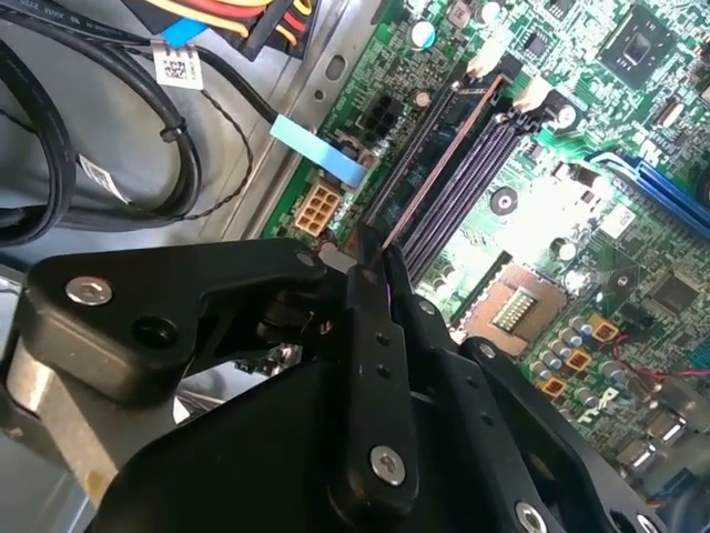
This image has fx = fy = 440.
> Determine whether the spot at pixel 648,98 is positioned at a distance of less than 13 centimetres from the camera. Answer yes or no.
No
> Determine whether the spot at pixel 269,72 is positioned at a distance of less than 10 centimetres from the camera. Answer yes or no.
No
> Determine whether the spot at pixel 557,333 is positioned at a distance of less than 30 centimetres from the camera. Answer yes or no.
Yes
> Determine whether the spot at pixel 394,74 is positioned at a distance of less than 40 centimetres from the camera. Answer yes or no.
Yes
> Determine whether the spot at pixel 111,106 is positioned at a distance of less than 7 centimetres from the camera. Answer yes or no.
No
